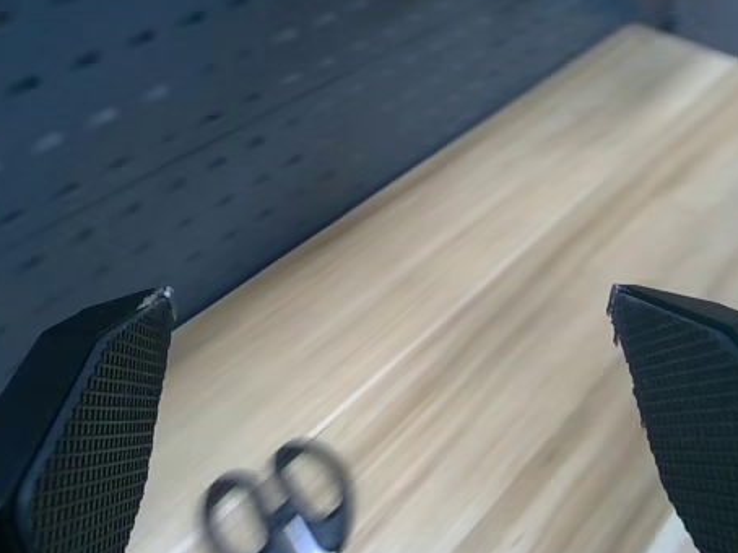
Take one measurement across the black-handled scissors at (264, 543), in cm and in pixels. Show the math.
Physical size ≈ 5.6 cm
Edge pixels: (212, 549), (348, 536)
Size in pixels = √((348 − 212)² + (549 − 536)²) = 137 px
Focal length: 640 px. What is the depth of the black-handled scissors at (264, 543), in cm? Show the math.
Distance = focal length × physical size / size in pixels = 640 × 5.6 / 137 = 26.2 cm
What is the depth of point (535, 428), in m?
0.305
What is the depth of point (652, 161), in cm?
45.4
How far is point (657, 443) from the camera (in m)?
0.092
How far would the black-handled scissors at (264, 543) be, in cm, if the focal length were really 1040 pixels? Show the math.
Distance = focal length × physical size / size in pixels = 1040 × 5.6 / 137 = 42.5 cm
